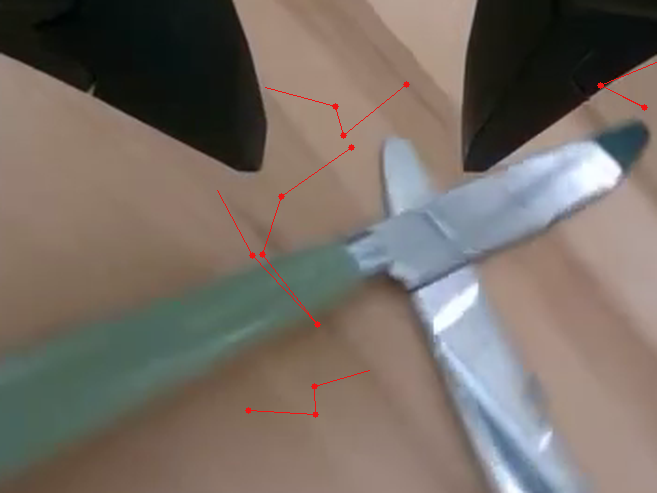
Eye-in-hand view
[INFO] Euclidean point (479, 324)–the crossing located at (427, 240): 2.4 centimetres.
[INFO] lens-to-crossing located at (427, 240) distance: 15.0 centimetres.
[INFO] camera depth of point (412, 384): 13.5 centimetres.
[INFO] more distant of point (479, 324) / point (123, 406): Point (479, 324).
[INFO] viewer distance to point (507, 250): 15.7 centimetres.
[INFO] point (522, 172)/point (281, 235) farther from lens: Point (522, 172).
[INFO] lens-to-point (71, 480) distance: 11.2 centimetres.
